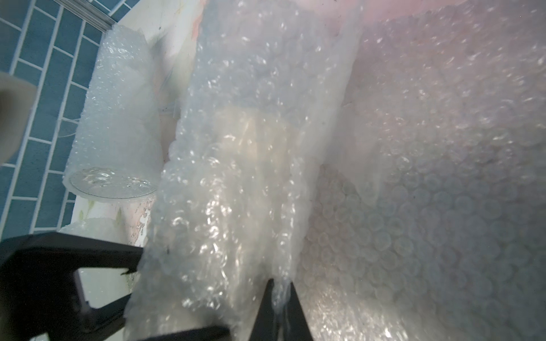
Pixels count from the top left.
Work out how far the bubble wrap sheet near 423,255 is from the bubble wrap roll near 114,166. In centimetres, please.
28.3 centimeters
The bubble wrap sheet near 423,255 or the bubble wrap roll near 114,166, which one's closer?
The bubble wrap sheet
